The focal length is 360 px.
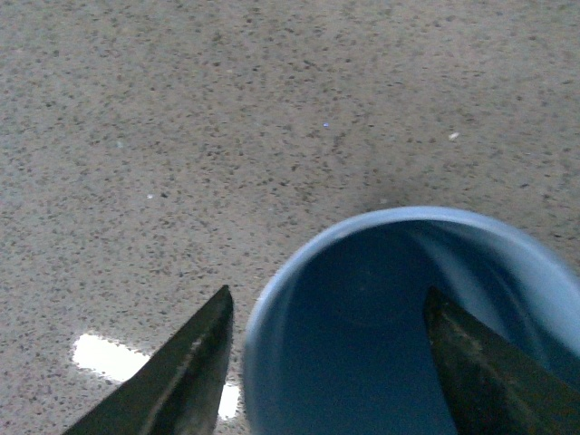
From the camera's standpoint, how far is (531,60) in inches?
6.71

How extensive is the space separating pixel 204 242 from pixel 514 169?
158 millimetres

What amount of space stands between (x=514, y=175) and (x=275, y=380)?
0.481 ft

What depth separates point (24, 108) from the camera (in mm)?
219

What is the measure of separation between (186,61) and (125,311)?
14.4 centimetres

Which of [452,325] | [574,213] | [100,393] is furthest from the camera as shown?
[100,393]

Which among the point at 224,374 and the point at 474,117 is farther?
the point at 474,117

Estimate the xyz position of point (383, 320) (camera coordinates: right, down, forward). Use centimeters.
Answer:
(4.5, 4.7, 17.5)

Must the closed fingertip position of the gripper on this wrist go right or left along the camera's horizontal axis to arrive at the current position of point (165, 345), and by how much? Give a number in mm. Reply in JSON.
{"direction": "left", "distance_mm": 35}

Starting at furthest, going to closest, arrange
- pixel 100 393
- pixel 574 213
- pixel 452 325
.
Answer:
1. pixel 100 393
2. pixel 574 213
3. pixel 452 325

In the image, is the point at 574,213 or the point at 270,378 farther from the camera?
the point at 574,213

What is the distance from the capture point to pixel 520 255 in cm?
7.7

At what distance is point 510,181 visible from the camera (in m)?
0.169

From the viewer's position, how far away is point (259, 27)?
7.63 inches

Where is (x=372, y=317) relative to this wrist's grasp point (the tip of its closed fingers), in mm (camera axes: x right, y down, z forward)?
(31, 25, 74)

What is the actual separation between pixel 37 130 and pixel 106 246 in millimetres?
85

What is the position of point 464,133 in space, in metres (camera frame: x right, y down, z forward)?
(0.084, -0.043, 0.174)

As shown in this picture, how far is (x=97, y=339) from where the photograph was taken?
0.667 feet

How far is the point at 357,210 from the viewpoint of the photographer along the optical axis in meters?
0.181

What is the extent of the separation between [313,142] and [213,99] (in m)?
0.061

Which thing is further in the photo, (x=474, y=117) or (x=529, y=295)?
(x=474, y=117)

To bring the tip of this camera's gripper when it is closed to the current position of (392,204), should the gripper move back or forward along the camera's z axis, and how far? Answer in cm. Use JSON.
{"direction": "forward", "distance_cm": 7.6}

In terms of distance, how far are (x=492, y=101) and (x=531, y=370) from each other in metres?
0.145

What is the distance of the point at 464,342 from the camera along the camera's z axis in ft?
0.255

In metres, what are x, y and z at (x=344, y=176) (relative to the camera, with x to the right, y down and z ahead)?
(0.028, -0.023, 0.182)

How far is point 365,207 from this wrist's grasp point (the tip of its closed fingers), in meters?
0.088

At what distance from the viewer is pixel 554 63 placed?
0.168 m
